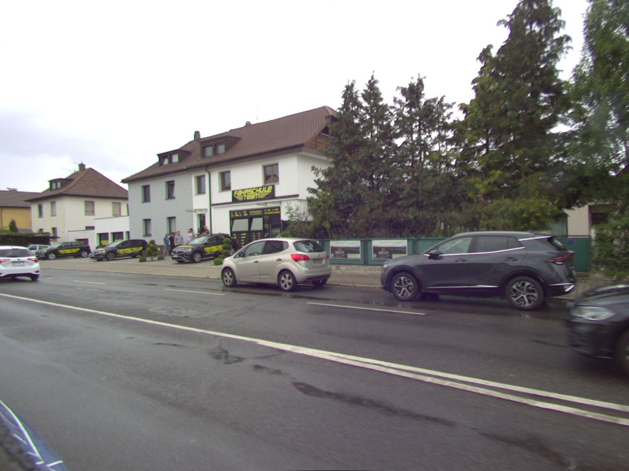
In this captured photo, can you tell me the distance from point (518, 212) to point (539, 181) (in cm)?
143

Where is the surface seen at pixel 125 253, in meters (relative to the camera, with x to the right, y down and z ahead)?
(-14.16, 1.34, 30.33)

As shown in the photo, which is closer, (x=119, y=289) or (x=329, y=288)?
(x=329, y=288)

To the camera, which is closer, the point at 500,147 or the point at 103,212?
the point at 500,147

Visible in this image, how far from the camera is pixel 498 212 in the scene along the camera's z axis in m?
11.8

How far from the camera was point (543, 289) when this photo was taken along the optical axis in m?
7.65

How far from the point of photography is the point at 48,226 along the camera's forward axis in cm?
4625

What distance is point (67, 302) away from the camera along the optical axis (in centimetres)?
1025

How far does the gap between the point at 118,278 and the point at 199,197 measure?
525 inches

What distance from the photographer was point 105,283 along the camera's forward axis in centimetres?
1560

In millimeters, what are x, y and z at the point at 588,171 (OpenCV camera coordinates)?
(8136, -1837, 11228)

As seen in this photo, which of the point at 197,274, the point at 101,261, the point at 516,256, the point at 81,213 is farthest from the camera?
the point at 81,213

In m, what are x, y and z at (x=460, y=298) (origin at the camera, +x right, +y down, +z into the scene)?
(3.52, 1.48, 9.25)

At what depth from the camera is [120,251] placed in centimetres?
2997

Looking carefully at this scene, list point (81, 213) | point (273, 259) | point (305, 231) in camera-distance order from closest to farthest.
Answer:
point (273, 259), point (305, 231), point (81, 213)

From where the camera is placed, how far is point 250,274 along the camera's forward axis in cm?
1268

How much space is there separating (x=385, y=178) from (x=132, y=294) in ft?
31.6

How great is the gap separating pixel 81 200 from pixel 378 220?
41.9 metres

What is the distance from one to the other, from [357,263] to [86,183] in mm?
42977

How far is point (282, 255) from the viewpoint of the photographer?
1188cm

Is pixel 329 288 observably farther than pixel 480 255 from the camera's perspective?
Yes

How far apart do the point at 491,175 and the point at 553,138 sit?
2096 millimetres

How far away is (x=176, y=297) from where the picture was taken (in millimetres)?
10917
